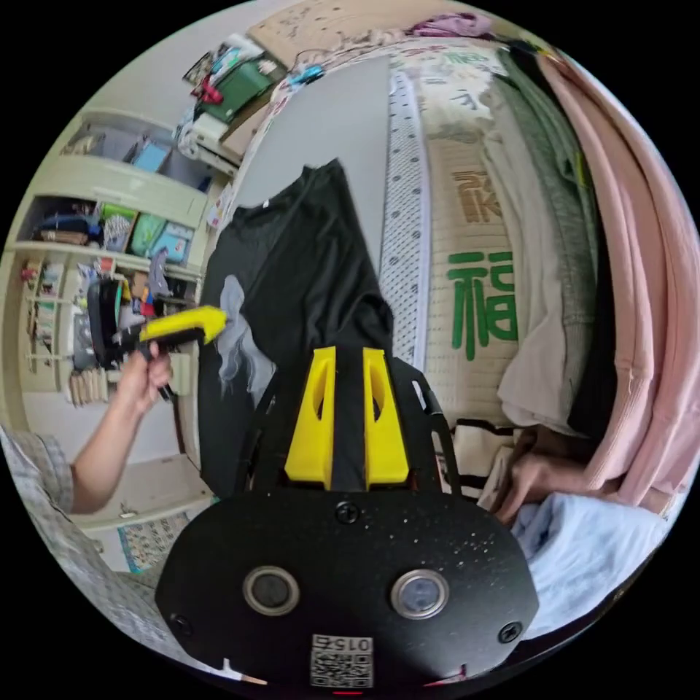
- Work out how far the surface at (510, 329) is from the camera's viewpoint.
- about 160 mm
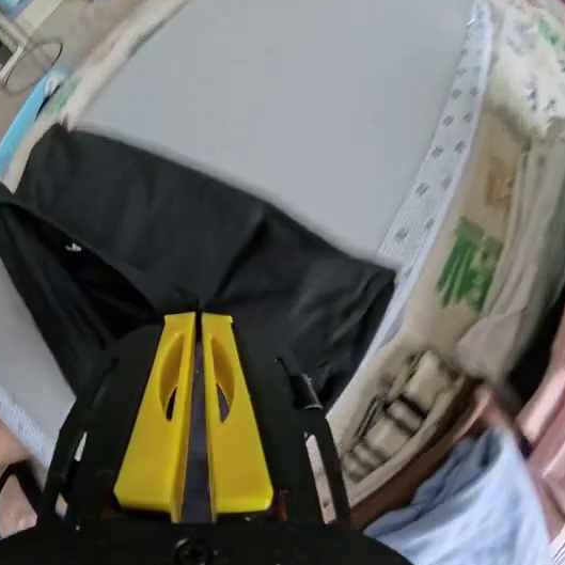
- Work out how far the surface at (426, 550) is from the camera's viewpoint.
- about 197 mm
